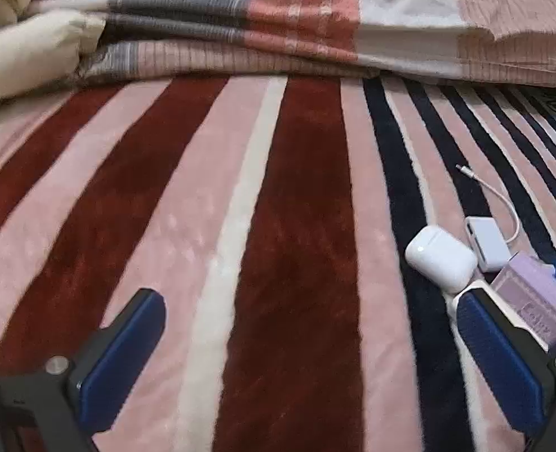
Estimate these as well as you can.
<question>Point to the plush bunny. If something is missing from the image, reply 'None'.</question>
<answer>None</answer>
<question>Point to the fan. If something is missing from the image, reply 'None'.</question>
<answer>None</answer>
